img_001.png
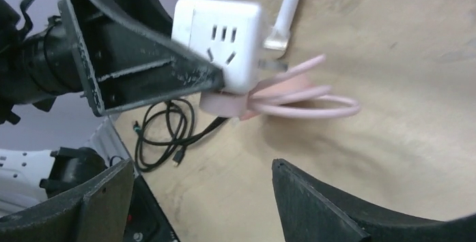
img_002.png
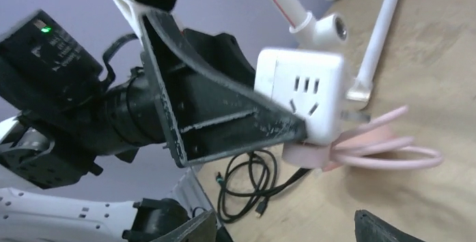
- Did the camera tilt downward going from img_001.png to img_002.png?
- no
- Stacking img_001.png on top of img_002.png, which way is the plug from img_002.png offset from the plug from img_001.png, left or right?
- right
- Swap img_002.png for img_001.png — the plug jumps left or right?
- left
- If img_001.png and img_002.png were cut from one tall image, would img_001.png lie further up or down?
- down
